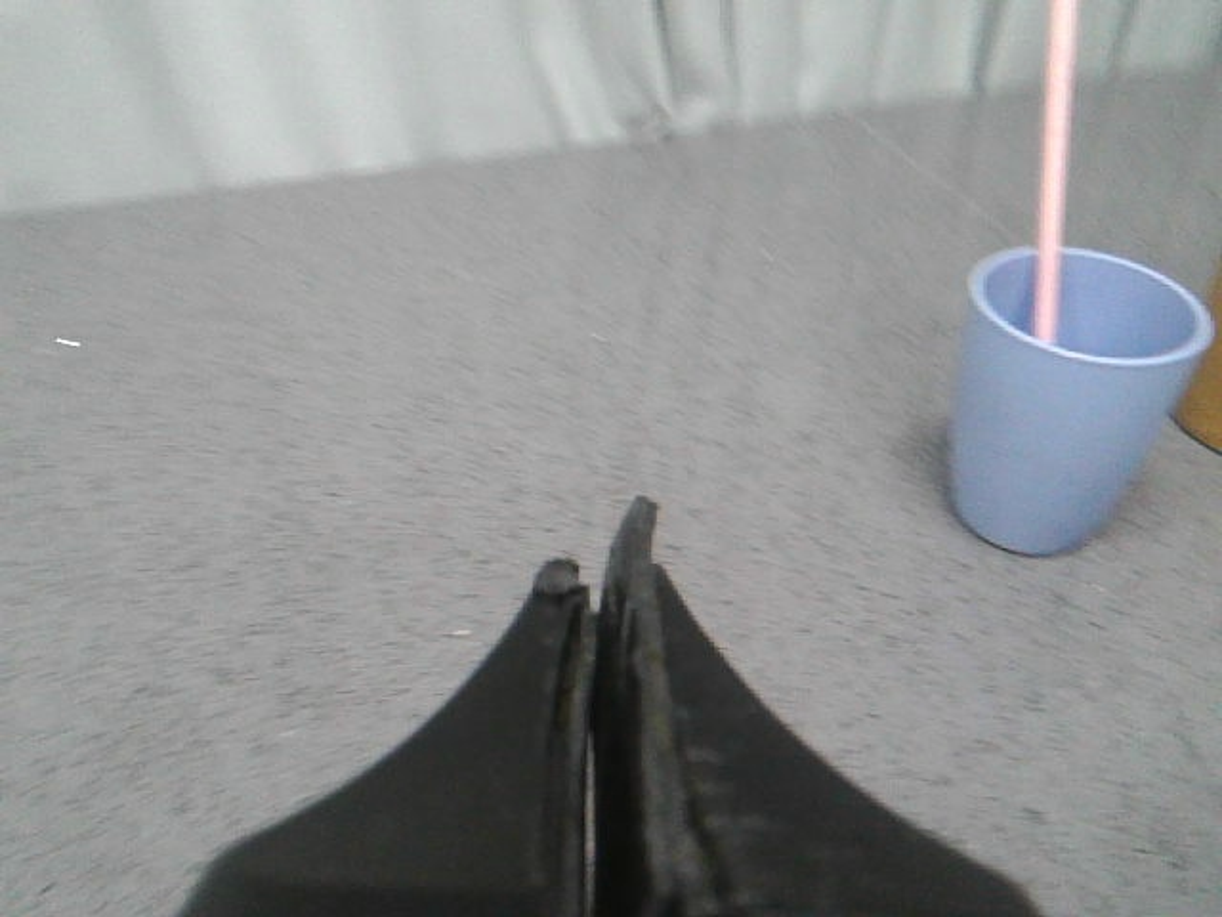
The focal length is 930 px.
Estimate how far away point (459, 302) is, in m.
0.55
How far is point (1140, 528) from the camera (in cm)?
39.8
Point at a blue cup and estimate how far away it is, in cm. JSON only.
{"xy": [1058, 421], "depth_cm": 33.2}
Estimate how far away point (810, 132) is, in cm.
74.4
